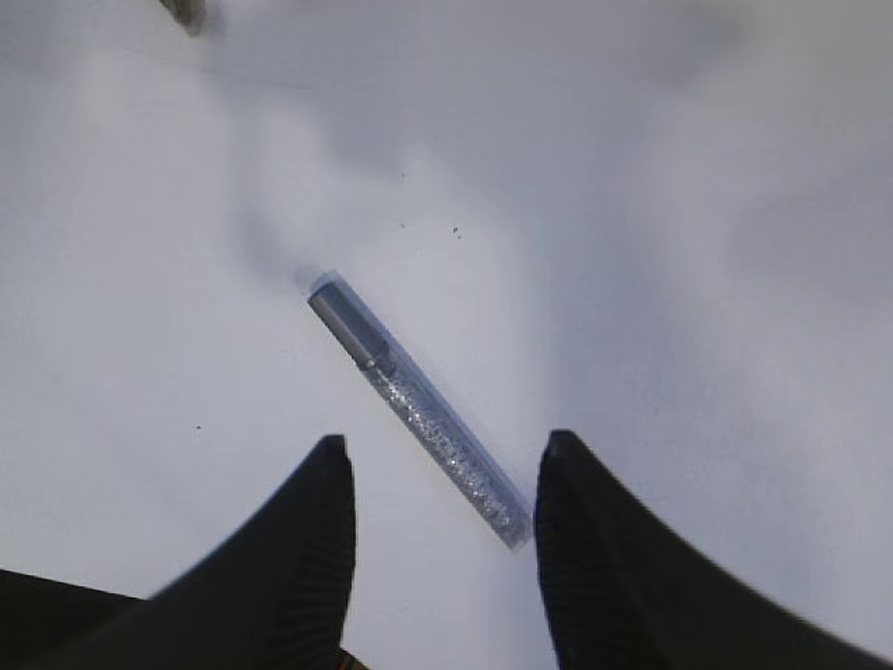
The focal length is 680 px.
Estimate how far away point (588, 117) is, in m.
0.237
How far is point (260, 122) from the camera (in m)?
0.233
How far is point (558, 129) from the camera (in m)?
0.238
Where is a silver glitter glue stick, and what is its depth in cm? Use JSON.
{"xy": [420, 413], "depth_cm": 25.2}
